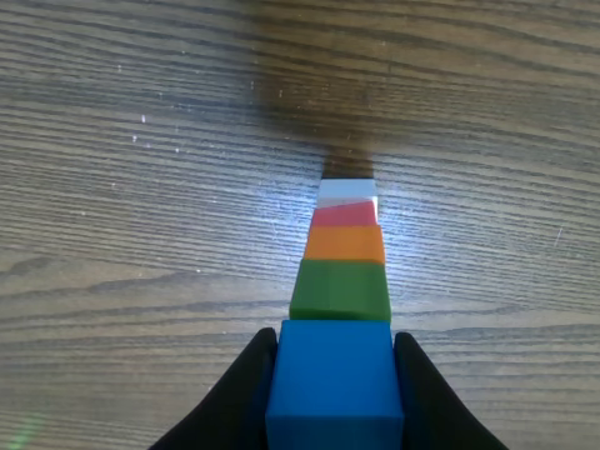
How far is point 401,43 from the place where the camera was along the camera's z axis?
0.17m

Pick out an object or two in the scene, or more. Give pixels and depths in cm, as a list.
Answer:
- red cube (345, 214): 15.6 cm
- blue cube (335, 374): 8.1 cm
- white cube (348, 189): 18.1 cm

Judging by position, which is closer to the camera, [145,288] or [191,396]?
[145,288]

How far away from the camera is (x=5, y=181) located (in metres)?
0.22

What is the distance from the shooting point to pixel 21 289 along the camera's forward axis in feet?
0.79

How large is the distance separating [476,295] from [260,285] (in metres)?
0.12

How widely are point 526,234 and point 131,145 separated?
198 mm

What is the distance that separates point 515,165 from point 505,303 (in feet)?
0.25

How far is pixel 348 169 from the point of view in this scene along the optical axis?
0.19 m

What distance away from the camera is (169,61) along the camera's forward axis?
0.19 meters

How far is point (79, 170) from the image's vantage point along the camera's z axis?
8.26 inches

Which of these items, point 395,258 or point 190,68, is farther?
point 395,258

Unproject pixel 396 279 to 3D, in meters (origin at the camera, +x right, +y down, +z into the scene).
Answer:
(0.052, 0.029, 0.213)

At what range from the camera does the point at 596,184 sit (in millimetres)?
182

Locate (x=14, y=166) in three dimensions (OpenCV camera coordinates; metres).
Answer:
(-0.141, -0.029, 0.213)

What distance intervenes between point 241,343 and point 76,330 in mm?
98

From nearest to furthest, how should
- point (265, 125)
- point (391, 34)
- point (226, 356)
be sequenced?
point (391, 34) < point (265, 125) < point (226, 356)

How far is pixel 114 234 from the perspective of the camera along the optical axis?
0.727 ft
